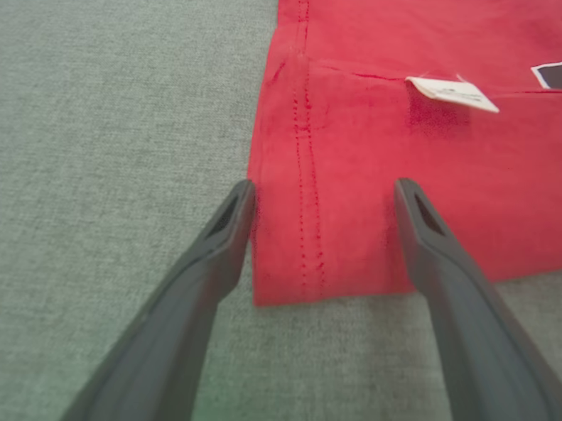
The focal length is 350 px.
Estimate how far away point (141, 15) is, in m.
0.19
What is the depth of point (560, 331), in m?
0.11
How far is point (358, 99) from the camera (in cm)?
14.5
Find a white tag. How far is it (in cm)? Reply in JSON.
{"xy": [460, 93], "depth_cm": 14.2}
